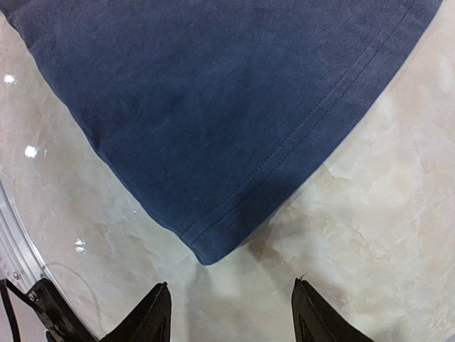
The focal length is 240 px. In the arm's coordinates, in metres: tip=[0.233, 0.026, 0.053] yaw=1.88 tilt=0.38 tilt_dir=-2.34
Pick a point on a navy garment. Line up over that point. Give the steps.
Navy garment: at (212, 103)
Spot straight below the gripper: (245, 251)
Offset right in the picture ≈ -0.017 m
Offset up in the picture ≈ 0.085 m
Picture right, in the arm's axes = (cos(yaw), sin(yaw)) = (cos(1.88), sin(1.88)) = (-0.304, 0.953)
Picture up, in the arm's axes = (-sin(yaw), cos(yaw)) = (-0.953, -0.304)
Move = offset right × picture right + offset up × picture up = -0.017 × (-0.304, 0.953) + 0.085 × (-0.953, -0.304) = (-0.076, -0.042) m
Goal = tip + move = (0.233, 0.026) + (-0.076, -0.042) = (0.157, -0.016) m
Distance to move = √((-0.076)² + (-0.042)²) = 0.087 m
Already lined up (within 0.02 m)? 0.087 ≥ 0.02, so no
